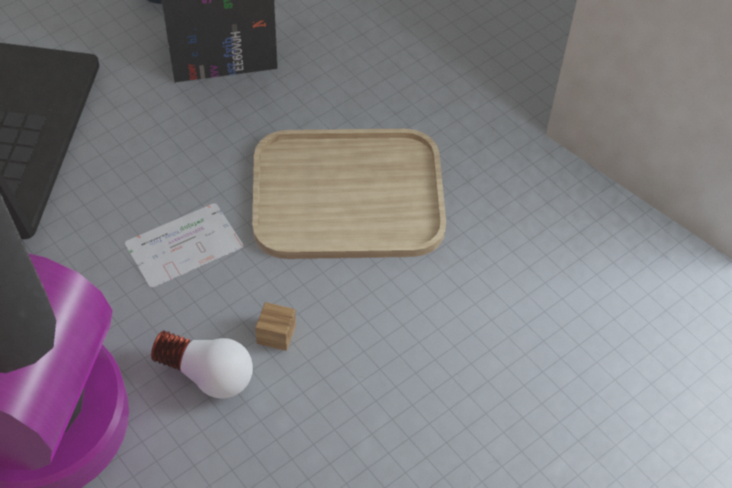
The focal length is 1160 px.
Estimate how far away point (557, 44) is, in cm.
113.5
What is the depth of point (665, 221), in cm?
101.2
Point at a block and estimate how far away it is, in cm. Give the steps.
Pixel: (275, 326)
Opposite edges: (270, 346), (280, 306)
Size in pixels = sqrt((280 - 270)^2 + (346 - 306)^2) = 41 px
Physical size: about 3.3 cm
Distance = focal length * physical size / size in pixels = 1160 * 3.3 / 41 = 93.4 cm
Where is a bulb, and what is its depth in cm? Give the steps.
Pixel: (206, 362)
Opposite edges: (161, 331), (247, 384)
Size in pixels = sqrt((247 - 161)^2 + (384 - 331)^2) = 101 px
Physical size: about 8.0 cm
Distance = focal length * physical size / size in pixels = 1160 * 8.0 / 101 = 91.9 cm
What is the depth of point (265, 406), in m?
0.895
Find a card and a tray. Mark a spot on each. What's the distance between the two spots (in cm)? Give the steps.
Card: pixel (183, 245), depth: about 98.1 cm
Tray: pixel (348, 194), depth: about 101.6 cm
Difference across the image: about 14.5 cm
Depth difference = 101.6 - 98.1 = 3.5 cm
Straight-line distance = sqrt(difference across the image^2 + depth difference^2) = sqrt(14.5^2 + 3.5^2) = 14.9 cm
